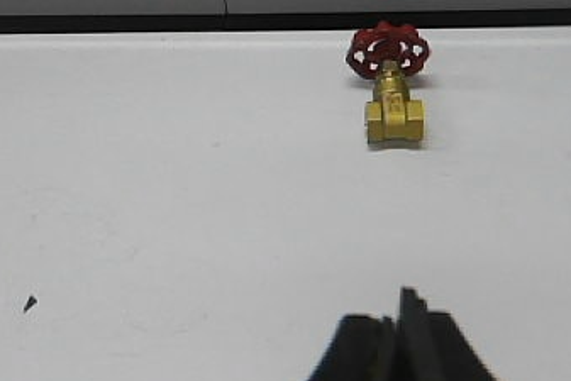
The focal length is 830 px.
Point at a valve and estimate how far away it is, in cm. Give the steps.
Position in the image: (385, 53)
Opposite edges: (388, 22), (388, 139)
Span in the image = 139 − 22 = 117 px
Real span ≈ 7.3 cm
Depth = focal length × real span ÷ span in the image = 830 × 7.3 ÷ 117 = 51.8 cm
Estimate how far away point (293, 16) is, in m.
0.59
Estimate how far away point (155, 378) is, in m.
0.38
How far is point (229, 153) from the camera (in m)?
0.49
